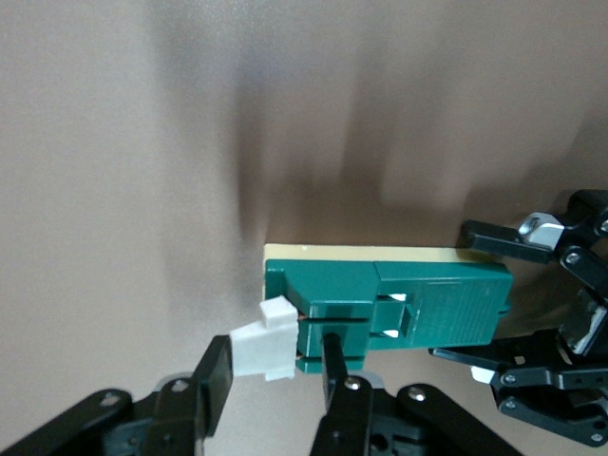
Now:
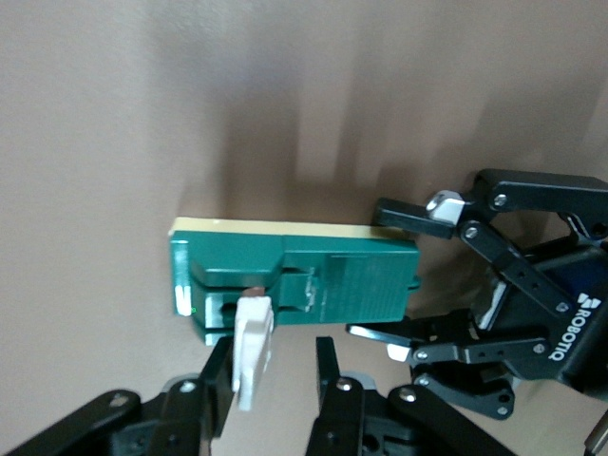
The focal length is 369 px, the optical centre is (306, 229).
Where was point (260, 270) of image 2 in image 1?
[360, 300]
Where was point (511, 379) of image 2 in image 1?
[605, 405]
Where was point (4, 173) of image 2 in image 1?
[107, 206]
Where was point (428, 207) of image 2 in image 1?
[521, 231]
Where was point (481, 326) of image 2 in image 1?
[575, 351]
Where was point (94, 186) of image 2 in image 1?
[188, 216]
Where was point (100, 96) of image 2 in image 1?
[198, 131]
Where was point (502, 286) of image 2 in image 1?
[601, 311]
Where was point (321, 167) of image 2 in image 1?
[409, 192]
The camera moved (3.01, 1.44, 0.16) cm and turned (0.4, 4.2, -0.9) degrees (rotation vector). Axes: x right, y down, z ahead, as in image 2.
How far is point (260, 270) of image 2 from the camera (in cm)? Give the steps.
In image 1: (360, 300)
Lens distortion: small
Without the rotation = (360, 300) rotated by (-0.4, -4.2, 0.9) degrees = (332, 303)
Parallax in x = 332 - 260 = 72 px
Pixels from centre = 332 - 306 = 26 px
Depth = (focal length * move right - pixels from centre * move ahead) / parallax = (369 * 3.01 - 26 * 0.16) / 72 = (1110.69 - 4.16) / 72 = 1106.53 / 72 = 15.4 cm
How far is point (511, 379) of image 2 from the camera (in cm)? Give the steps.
In image 1: (605, 405)
Lens distortion: small
Without the rotation = (605, 405) rotated by (-0.4, -4.2, 0.9) degrees = (561, 403)
Parallax in x = 561 - 511 = 50 px
Pixels from centre = 561 - 306 = 255 px
Depth = (focal length * move right - pixels from centre * move ahead) / parallax = (369 * 3.01 - 255 * 0.16) / 50 = (1110.69 - 40.8) / 50 = 1069.89 / 50 = 21.4 cm
